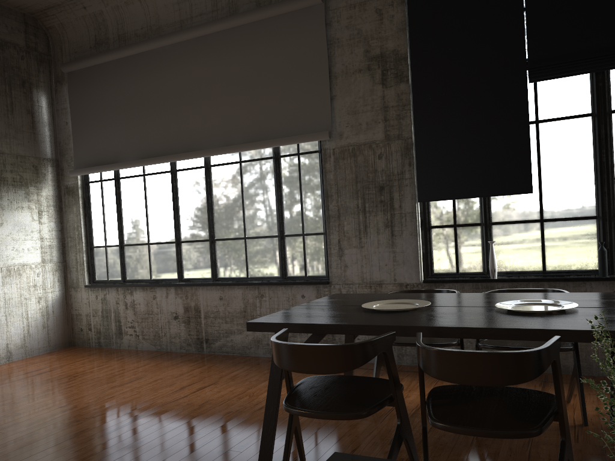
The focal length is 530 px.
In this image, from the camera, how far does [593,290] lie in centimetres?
534

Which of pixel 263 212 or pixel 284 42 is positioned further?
pixel 263 212

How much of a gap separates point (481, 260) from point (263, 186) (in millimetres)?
2939

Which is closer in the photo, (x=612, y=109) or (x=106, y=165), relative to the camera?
(x=612, y=109)

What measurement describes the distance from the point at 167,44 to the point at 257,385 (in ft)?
15.9

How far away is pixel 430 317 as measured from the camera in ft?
11.7

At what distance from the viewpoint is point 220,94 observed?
7150mm

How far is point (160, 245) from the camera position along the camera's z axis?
7.92m

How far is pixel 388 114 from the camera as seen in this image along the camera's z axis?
618 centimetres

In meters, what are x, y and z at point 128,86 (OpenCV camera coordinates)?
(-2.63, -2.37, 7.84)

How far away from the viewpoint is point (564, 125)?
17.9ft

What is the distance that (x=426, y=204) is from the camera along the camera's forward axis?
6.11 metres

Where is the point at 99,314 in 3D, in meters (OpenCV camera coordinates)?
(-3.28, 1.06, 8.41)

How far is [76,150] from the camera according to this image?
841 cm

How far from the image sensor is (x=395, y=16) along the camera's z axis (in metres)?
6.09

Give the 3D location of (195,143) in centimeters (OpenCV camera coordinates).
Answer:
(-155, -145, 736)

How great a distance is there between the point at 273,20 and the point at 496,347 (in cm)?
482

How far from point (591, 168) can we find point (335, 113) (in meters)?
2.88

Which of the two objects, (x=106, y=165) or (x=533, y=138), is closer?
(x=533, y=138)

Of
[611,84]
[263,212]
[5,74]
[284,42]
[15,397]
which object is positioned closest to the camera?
[611,84]

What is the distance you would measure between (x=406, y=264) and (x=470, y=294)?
162cm

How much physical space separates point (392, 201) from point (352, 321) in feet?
9.56

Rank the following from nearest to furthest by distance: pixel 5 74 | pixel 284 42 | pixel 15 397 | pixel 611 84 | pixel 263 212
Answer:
1. pixel 611 84
2. pixel 15 397
3. pixel 284 42
4. pixel 263 212
5. pixel 5 74
